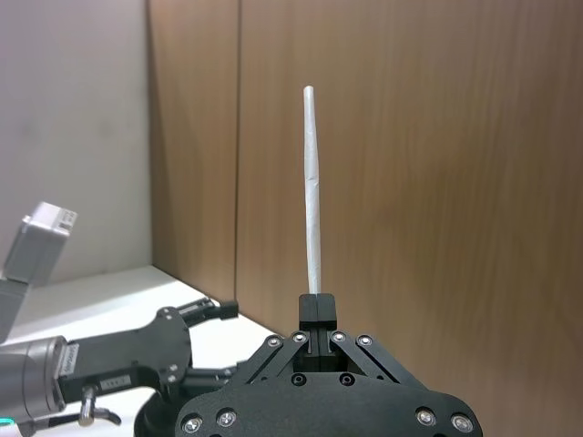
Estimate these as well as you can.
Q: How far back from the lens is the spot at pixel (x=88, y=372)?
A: 26.7 cm
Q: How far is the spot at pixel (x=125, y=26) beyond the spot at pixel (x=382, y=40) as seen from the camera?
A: 34.9 cm
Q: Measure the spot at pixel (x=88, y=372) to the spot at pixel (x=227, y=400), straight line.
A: 22.7 cm
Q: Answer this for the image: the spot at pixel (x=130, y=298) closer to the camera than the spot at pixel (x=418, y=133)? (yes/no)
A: no
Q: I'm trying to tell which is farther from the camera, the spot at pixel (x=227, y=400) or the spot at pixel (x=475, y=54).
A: the spot at pixel (x=475, y=54)
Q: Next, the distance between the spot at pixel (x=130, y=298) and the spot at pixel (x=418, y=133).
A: 64.9 cm
